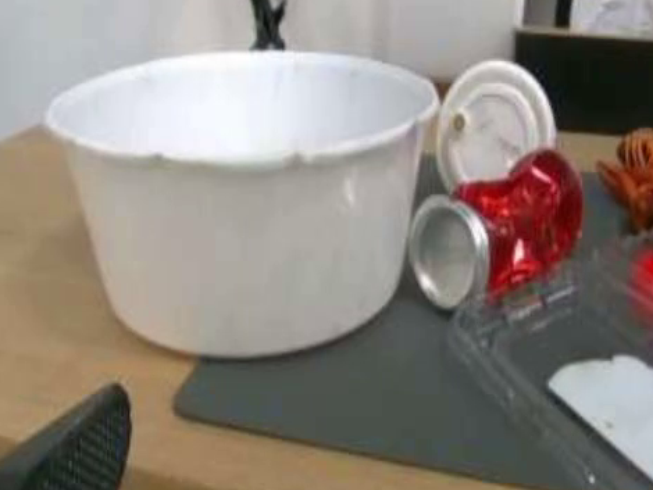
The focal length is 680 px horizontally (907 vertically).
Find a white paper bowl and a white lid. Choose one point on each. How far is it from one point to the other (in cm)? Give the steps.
White paper bowl: pixel (245, 179), depth ~ 31.0 cm
White lid: pixel (495, 120), depth ~ 49.4 cm
Offset across the image ~ 16.5 cm
Depth offset = 49.4 - 31.0 = 18.4 cm
Distance = sqrt(offset across the image**2 + depth offset**2) = sqrt(16.5**2 + 18.4**2) = 24.7 cm
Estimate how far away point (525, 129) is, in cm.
48.8
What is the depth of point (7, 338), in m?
0.39
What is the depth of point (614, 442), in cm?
30.6
